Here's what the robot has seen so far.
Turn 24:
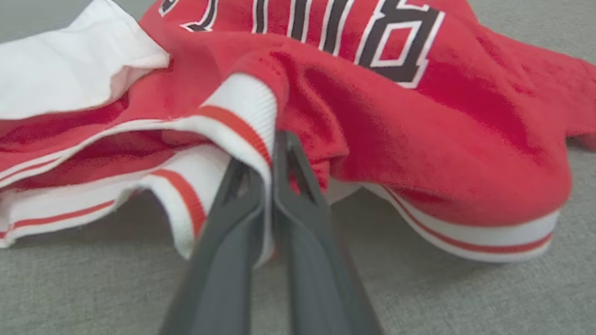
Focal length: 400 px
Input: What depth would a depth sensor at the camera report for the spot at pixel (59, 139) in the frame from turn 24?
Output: About 17.6 centimetres.
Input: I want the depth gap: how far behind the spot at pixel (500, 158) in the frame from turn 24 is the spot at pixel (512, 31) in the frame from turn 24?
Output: Approximately 18.5 centimetres.
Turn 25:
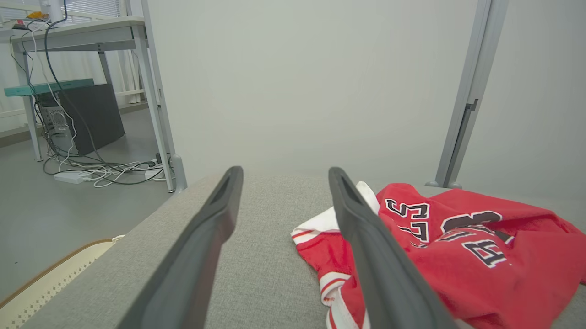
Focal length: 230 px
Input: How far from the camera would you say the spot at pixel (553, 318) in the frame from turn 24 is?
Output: The depth is 18.1 centimetres.
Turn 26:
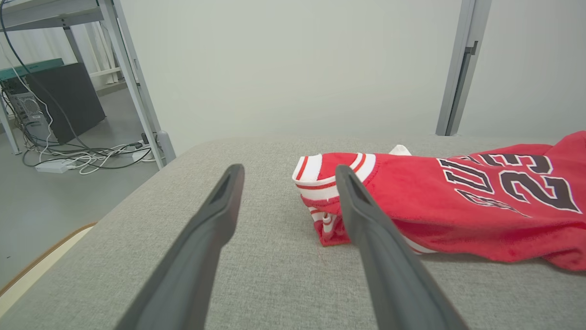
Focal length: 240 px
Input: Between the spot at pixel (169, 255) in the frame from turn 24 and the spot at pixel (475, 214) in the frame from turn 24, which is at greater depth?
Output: The spot at pixel (169, 255) in the frame from turn 24 lies farther out.
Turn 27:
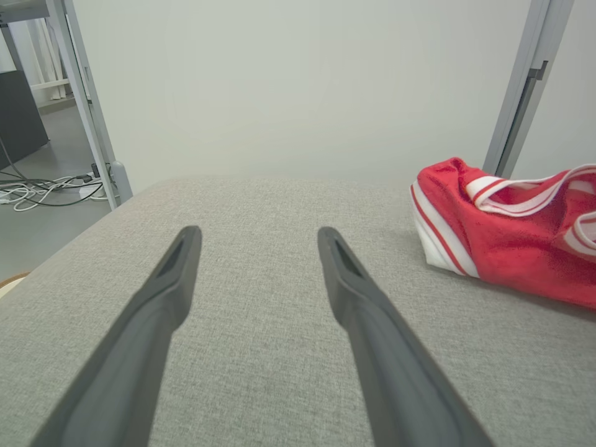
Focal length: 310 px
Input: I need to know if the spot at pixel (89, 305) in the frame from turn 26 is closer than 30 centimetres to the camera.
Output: Yes
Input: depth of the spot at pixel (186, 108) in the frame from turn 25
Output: Roughly 82.5 centimetres from the viewpoint.
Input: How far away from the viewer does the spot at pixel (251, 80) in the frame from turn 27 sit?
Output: Its depth is about 67.3 centimetres.
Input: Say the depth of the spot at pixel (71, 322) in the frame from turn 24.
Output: 15.7 centimetres from the camera.
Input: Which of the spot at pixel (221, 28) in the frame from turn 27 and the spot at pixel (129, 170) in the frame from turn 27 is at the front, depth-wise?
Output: The spot at pixel (221, 28) in the frame from turn 27 is nearer.
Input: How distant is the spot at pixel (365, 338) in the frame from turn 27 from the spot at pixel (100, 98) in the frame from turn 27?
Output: It comes to 95.7 centimetres.
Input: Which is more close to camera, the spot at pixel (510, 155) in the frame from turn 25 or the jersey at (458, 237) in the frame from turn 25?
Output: The jersey at (458, 237) in the frame from turn 25 is in front.
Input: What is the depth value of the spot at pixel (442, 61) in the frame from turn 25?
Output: Maybe 57.8 centimetres.
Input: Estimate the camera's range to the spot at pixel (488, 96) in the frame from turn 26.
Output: 62.9 centimetres, roughly.
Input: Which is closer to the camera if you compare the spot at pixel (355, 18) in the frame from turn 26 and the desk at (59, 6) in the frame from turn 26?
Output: That's the spot at pixel (355, 18) in the frame from turn 26.
